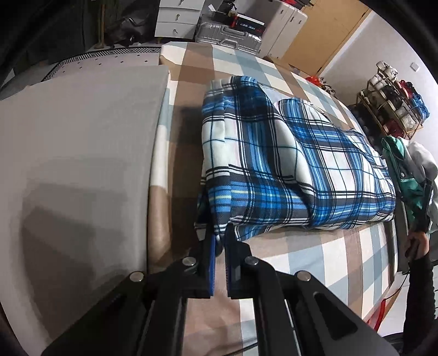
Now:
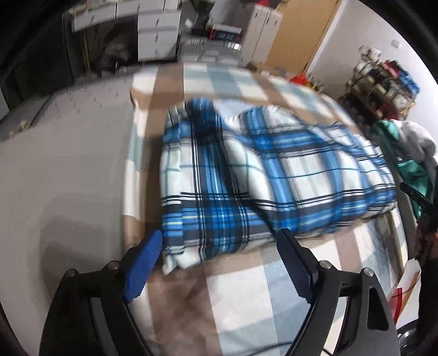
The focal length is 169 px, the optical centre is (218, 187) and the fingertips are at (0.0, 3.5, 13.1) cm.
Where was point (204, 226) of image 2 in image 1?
[253, 203]
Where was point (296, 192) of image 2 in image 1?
[330, 183]
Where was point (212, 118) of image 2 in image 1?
[261, 96]
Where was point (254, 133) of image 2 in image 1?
[293, 121]
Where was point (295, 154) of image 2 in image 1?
[327, 149]
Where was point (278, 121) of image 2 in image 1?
[313, 115]
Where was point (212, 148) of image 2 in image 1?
[257, 126]
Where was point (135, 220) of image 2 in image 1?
[164, 193]
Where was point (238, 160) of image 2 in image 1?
[288, 142]
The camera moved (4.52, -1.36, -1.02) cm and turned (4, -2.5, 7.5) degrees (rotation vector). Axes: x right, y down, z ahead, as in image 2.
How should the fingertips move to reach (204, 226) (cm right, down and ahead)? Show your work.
In image 1: (253, 203)
Lens distortion: small
Without the rotation = (253, 203) rotated by (-4, 2.5, -7.5) degrees = (264, 210)
Shift in x = 264 - 204 = 60 px
Pixels from centre = 264 - 218 = 46 px
Depth = (focal length × move right - pixels from centre × move ahead) / shift = (169 × 4.52 - 46 × (-1.02)) / 60 = (763.88 - (-46.92)) / 60 = 810.8 / 60 = 13.5 cm
Right of the camera = (x - centre x) × depth / focal length = (204 - 218) × 13.5 / 169 = -1.1 cm
Down from the camera = (y - centre y) × depth / focal length = (226 - 187) × 13.5 / 169 = 3.1 cm
From the fingertips = (right, down, depth) - fingertips = (-1.1, 3.1, 13.5) - (0.0, 3.5, 13.1) = (-1.1, -0.4, 0.4) cm
If I closed now, would that point be between the fingertips? maybe
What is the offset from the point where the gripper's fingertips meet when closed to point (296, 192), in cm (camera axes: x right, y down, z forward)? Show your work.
In image 1: (330, 183)
Lens distortion: too large to triangulate
Depth by eye ≈ 16.0 cm
Right of the camera ≈ 8.0 cm
Down from the camera ≈ 0.5 cm
From the fingertips = (right, down, depth) - fingertips = (8.0, 0.5, 16.0) - (0.0, 3.5, 13.1) = (8.0, -3.0, 2.9) cm
If I closed now, would that point be between the fingertips? no
